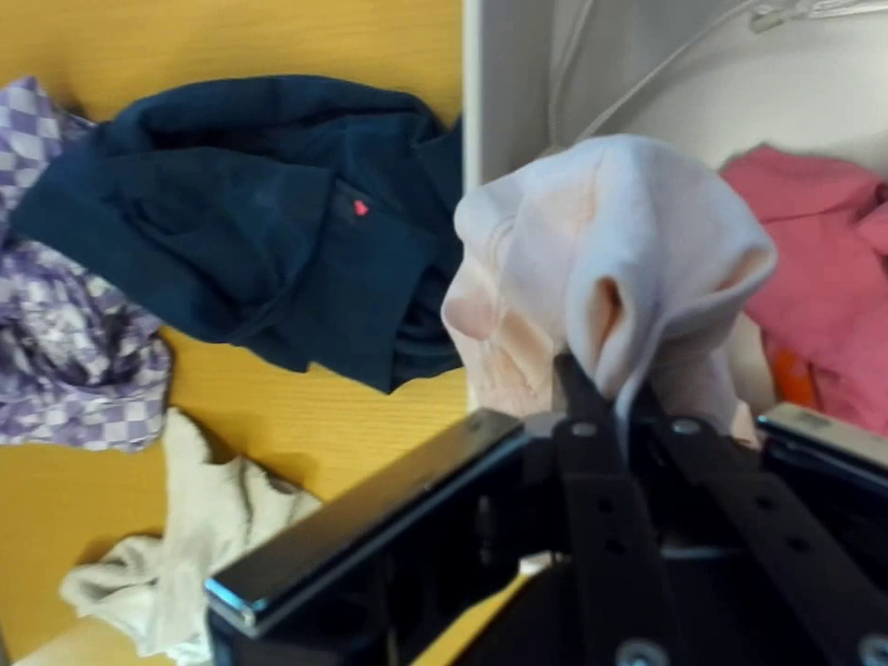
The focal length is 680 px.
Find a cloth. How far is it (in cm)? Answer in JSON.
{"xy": [25, 343], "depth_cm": 46.7}
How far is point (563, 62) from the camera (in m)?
0.382
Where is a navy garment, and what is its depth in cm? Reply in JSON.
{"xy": [255, 200], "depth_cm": 37.0}
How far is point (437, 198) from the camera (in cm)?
37.4
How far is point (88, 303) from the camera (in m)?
0.438
